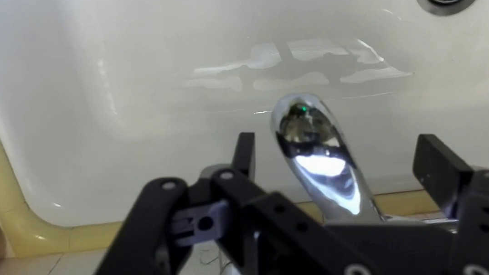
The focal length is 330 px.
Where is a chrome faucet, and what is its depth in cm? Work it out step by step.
Location: (312, 144)
Edges: (297, 177), (349, 151)
Span in the image = sqrt((349 - 297)**2 + (177 - 151)**2) = 58 px
Physical span ~ 2.5 cm
Distance = focal length * physical span / span in the image = 330 * 2.5 / 58 = 14.2 cm
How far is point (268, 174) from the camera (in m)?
0.442
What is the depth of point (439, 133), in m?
0.526
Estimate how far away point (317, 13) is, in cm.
48.4
